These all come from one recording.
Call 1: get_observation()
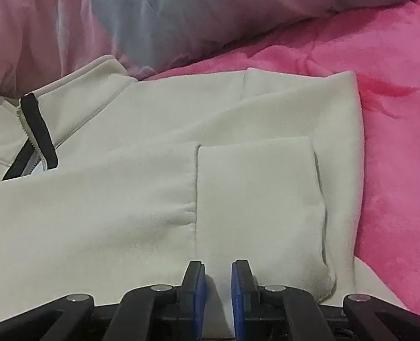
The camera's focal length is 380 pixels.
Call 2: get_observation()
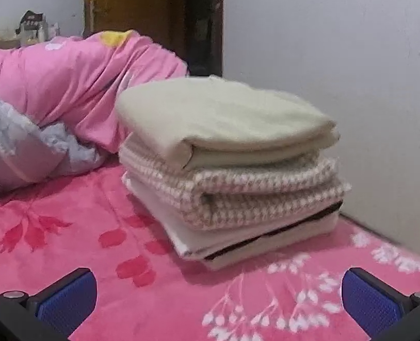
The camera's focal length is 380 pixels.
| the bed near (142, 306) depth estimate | 41 centimeters |
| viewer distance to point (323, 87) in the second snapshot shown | 146 centimeters |
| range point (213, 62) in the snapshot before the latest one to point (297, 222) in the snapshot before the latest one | 24 centimeters |
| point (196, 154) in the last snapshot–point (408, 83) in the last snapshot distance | 99 centimeters |
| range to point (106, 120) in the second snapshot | 78 centimeters |
